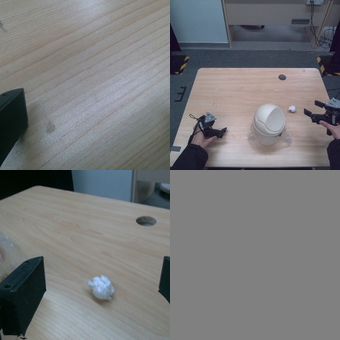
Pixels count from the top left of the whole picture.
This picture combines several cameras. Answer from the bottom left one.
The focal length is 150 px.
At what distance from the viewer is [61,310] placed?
0.228 m

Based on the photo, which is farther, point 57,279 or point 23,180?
point 23,180

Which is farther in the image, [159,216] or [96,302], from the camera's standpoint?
[159,216]

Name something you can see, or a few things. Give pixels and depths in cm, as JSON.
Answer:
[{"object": "ball", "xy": [101, 287], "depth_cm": 21.7}]

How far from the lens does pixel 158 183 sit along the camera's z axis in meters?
1.923

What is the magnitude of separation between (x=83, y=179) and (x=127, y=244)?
1468 mm

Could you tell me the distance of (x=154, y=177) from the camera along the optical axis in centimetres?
130.2

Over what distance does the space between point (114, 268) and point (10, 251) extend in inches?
6.67

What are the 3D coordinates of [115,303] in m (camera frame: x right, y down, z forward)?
(0.045, 0.071, 0.225)

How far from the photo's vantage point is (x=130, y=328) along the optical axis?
7.73 inches

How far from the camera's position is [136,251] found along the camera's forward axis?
0.991 feet

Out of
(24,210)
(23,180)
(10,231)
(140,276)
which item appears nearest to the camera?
(140,276)

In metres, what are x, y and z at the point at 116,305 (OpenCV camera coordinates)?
(0.046, 0.073, 0.223)

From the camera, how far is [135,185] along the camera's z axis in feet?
4.701

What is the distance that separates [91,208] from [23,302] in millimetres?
439

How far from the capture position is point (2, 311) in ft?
0.209

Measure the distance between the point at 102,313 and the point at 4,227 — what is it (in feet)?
1.246

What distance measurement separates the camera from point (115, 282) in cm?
25.2
